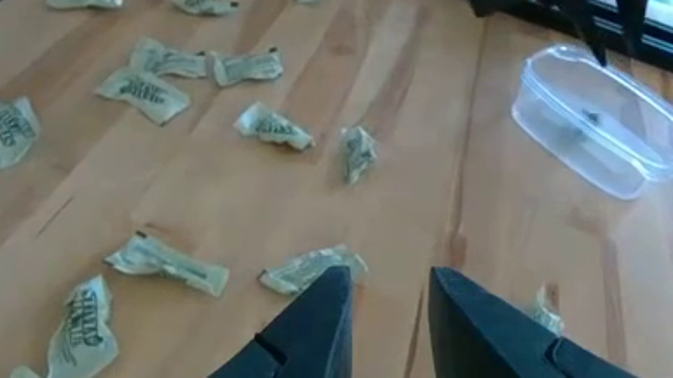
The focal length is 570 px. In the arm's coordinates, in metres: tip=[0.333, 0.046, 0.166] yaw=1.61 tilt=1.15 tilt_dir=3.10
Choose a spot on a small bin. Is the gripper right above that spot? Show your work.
Small bin: at (586, 110)
Spot straight below the gripper: below the picture
Offset right in the picture ≈ 0.210 m
Offset up in the picture ≈ 0.314 m
Picture right, in the arm's axes = (cos(yaw), sin(yaw)) = (cos(1.61), sin(1.61)) = (-0.039, 0.999)
Picture up, in the arm's axes = (-sin(yaw), cos(yaw)) = (-0.999, -0.039)
Move = offset right × picture right + offset up × picture up = 0.210 × (-0.039, 0.999) + 0.314 × (-0.999, -0.039) = (-0.322, 0.198) m
Goal = tip + move = (0.333, 0.046) + (-0.322, 0.198) = (0.011, 0.244) m
Distance to move = √((-0.322)² + 0.198²) = 0.378 m
Lined up (within 0.02 m)? 0.378 ≥ 0.02, so no
